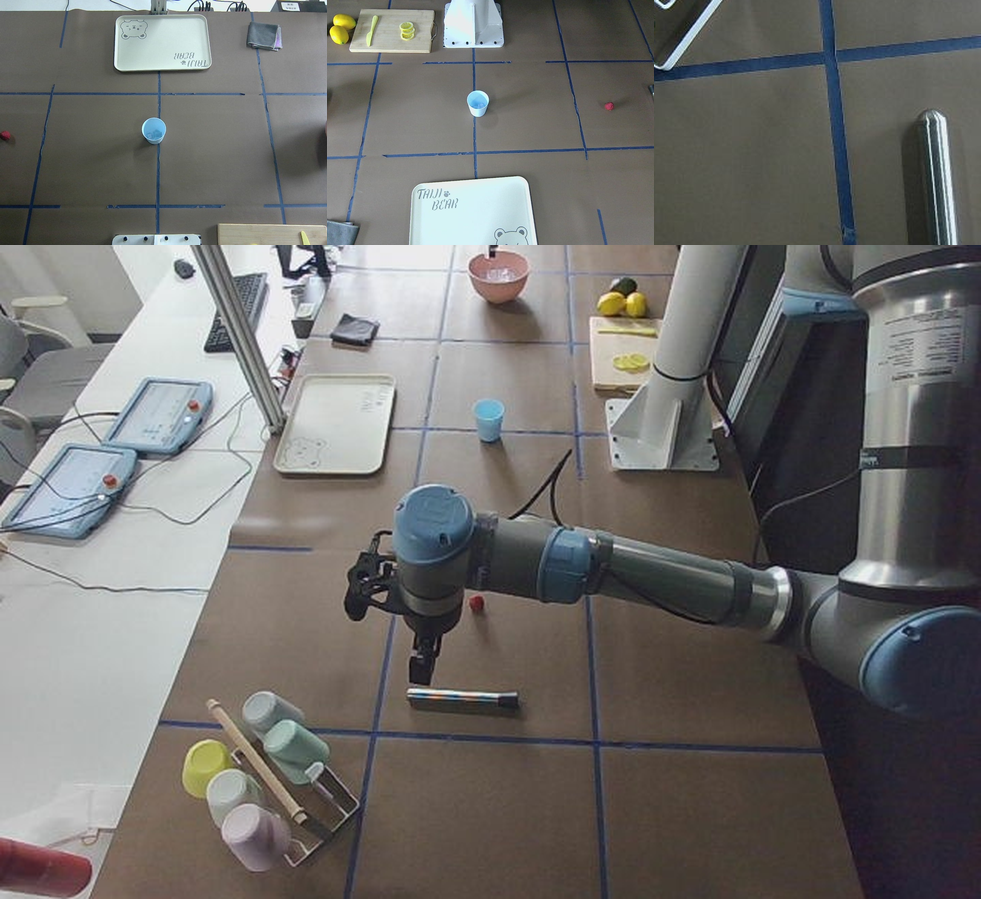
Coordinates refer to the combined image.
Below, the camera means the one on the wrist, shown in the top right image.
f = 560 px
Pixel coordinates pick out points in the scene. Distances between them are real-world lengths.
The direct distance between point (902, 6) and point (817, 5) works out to 6.6 cm.
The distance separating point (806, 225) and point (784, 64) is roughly 12.2 cm.
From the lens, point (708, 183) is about 43.5 cm away.
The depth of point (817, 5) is 43.1 cm.
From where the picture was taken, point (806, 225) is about 42.8 cm away.
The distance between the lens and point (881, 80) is 42.6 cm.
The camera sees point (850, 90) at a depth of 42.8 cm.
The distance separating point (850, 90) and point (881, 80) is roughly 2.5 cm.
